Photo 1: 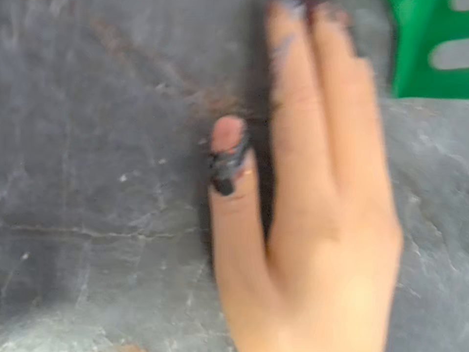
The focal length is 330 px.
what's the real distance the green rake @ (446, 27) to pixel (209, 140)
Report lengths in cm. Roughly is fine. 14 cm
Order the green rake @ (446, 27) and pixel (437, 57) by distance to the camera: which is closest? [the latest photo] It's the green rake @ (446, 27).
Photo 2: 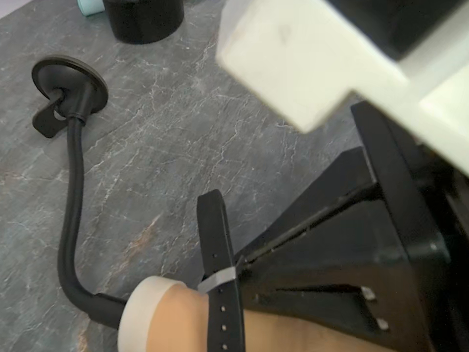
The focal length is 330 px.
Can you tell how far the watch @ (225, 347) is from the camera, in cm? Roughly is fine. Roughly 12 cm from the viewpoint.
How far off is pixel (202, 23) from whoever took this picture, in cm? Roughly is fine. Looks like 40 cm.
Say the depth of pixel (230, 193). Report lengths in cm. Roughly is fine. 26 cm, roughly.
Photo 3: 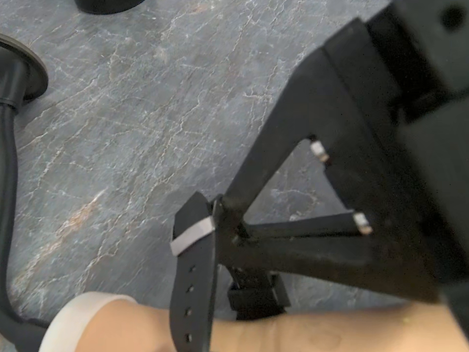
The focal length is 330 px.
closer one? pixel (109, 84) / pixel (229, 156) I'd say pixel (229, 156).
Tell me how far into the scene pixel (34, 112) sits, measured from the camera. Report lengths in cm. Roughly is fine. About 25 cm.
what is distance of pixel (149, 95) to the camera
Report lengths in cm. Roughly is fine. 27 cm.
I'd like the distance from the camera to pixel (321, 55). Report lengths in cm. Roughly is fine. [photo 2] Approximately 6 cm.
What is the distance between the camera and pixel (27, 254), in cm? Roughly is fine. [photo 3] Approximately 18 cm.
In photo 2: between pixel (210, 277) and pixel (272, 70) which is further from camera Farther: pixel (210, 277)
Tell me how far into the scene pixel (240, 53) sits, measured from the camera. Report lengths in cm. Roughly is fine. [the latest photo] Roughly 30 cm.
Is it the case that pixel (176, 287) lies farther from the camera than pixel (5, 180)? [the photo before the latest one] nope
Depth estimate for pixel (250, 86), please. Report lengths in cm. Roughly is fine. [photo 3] Maybe 27 cm.
